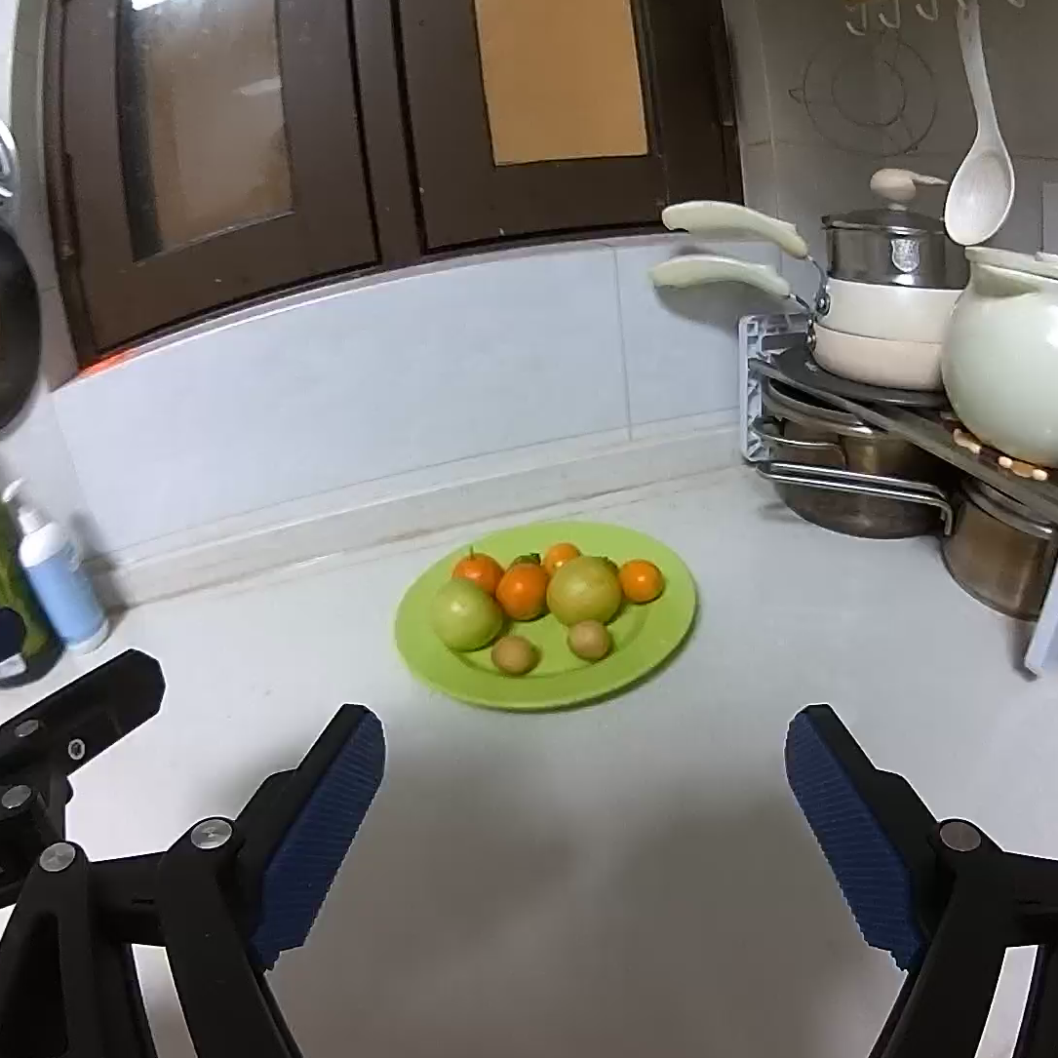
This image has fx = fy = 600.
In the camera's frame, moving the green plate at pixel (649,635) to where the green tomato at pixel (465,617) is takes 5 in to the left, 0 in up and 0 in back.
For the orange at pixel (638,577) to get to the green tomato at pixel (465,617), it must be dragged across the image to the left.
